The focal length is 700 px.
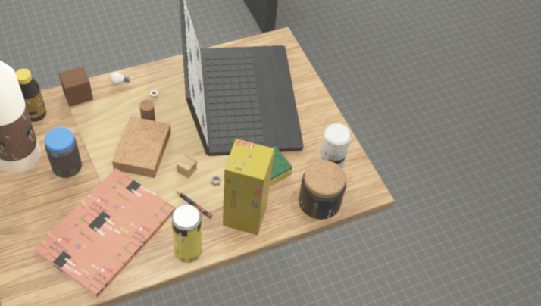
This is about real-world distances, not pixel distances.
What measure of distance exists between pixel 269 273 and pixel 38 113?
0.969 metres

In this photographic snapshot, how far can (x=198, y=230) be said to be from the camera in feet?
4.118

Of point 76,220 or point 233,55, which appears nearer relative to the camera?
point 76,220

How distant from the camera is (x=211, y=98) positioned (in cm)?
155.4

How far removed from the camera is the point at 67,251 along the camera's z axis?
4.297 ft

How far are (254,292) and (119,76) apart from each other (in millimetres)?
882

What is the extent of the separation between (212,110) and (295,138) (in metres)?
0.192

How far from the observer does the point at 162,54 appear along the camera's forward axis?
2690 mm

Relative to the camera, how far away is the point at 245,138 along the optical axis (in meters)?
1.496

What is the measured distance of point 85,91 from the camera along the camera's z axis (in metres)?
1.515

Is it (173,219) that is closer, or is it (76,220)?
(173,219)

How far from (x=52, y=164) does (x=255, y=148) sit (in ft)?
1.407

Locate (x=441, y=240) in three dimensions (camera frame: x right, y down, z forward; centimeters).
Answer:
(55.6, 28.5, 229.7)

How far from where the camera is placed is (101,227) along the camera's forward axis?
1344 millimetres

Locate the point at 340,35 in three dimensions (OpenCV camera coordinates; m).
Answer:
(0.282, -0.471, 2.817)

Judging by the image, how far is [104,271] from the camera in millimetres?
1292
